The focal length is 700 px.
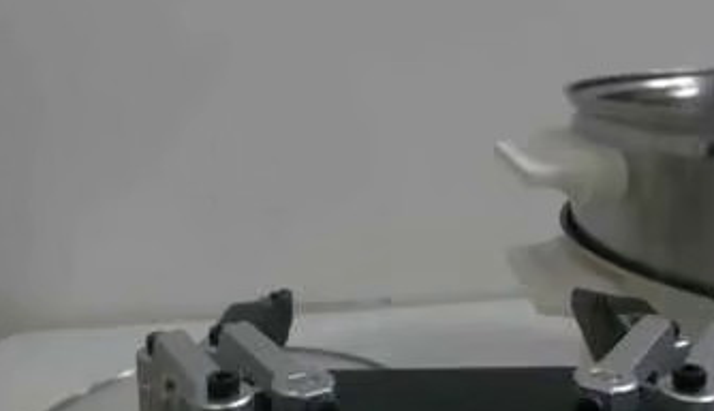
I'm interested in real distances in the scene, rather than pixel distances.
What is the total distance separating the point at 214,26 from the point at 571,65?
12.69 inches

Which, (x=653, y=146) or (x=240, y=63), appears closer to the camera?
(x=653, y=146)

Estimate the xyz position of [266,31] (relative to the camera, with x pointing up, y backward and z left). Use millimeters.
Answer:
(152, -607, 79)

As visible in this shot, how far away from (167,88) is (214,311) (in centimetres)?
21.1

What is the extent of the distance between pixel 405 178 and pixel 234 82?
0.18 metres

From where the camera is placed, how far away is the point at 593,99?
31.4 cm

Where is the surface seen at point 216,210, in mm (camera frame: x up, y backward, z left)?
(-3, -650, 126)

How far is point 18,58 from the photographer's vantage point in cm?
60.6

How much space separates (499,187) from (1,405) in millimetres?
437

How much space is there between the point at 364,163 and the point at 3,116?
316mm

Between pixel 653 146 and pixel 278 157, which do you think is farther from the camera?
pixel 278 157

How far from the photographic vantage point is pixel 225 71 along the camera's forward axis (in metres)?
0.62

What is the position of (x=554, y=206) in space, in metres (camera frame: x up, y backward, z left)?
(0.000, -0.659, -0.188)

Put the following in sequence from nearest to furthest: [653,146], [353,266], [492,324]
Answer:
[653,146]
[492,324]
[353,266]

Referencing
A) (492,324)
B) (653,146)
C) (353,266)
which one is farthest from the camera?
(353,266)

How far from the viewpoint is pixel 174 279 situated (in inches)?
26.23

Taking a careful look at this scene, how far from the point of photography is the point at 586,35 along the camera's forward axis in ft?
2.03

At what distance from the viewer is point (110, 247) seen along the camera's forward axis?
2.149ft

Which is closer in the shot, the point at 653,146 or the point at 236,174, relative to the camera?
the point at 653,146

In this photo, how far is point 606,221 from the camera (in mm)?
317

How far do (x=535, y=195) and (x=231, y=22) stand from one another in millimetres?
319

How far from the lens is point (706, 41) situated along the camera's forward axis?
2.048 feet

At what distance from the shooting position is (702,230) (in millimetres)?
266
